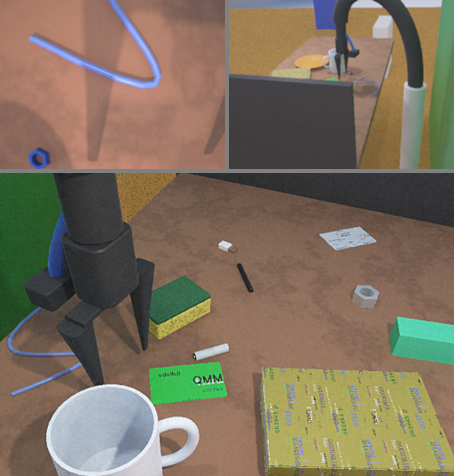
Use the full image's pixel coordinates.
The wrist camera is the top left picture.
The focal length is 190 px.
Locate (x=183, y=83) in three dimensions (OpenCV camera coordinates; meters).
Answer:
(0.046, -0.001, 0.118)

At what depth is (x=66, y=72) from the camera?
123 mm

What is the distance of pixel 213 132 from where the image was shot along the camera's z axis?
0.375 feet

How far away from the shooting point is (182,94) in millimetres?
118

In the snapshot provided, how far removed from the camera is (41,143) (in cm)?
12.0

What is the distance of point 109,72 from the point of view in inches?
4.60

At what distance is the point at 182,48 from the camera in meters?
0.120

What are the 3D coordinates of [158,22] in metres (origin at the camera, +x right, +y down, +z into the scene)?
(0.031, -0.044, 0.123)

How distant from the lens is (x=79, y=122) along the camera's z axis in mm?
120

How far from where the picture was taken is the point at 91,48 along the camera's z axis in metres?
0.123
